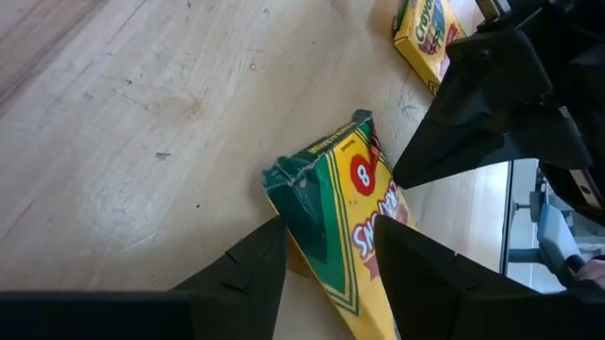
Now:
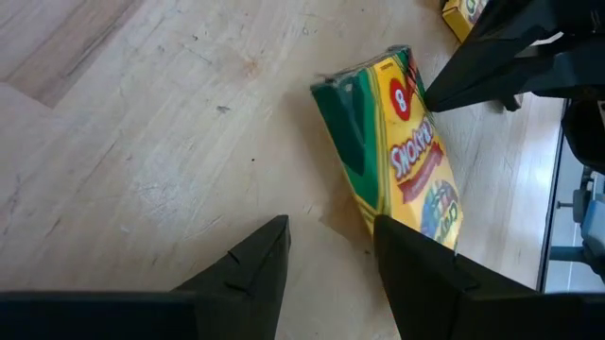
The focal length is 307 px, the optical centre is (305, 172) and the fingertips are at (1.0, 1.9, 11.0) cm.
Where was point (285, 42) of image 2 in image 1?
[231, 79]
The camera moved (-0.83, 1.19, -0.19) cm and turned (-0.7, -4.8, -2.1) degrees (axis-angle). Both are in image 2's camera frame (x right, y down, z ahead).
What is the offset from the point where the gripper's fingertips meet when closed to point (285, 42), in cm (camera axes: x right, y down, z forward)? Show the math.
In image 1: (231, 79)
Lens distortion: small
Without the rotation = (231, 79) rotated by (0.7, 4.8, 2.1) degrees = (261, 74)
Shift in y = 74 - 42 = 32 px
Pixels from centre = 74 - 172 = -98 px
Depth = (focal length * move down - pixels from centre * move ahead) / shift = (307 * 1.19 - (-98) * (-0.19)) / 32 = (365.33 - 18.62) / 32 = 346.71 / 32 = 10.8 cm
Right of the camera = (x - centre x) * depth / focal length = (285 - 305) * 10.8 / 307 = -0.7 cm
Down from the camera = (y - centre y) * depth / focal length = (42 - 172) * 10.8 / 307 = -4.6 cm
From the fingertips = (right, down, depth) - fingertips = (-0.7, -4.6, 10.8) - (1.0, 1.9, 11.0) = (-1.7, -6.5, -0.2) cm
Between the fingers? no
